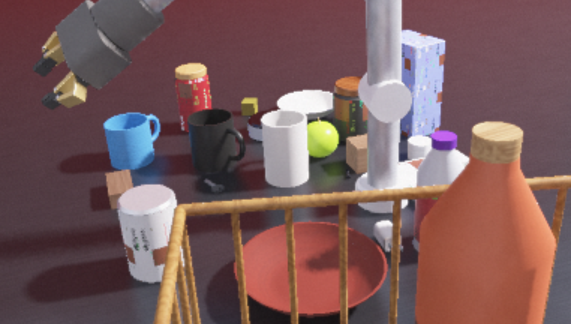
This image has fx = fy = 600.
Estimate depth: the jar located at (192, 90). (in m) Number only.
1.144
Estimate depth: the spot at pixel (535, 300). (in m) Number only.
0.414
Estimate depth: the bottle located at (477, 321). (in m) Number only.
0.415
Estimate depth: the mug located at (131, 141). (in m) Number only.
1.039
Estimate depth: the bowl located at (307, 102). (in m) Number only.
1.285
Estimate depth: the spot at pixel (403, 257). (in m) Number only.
0.799
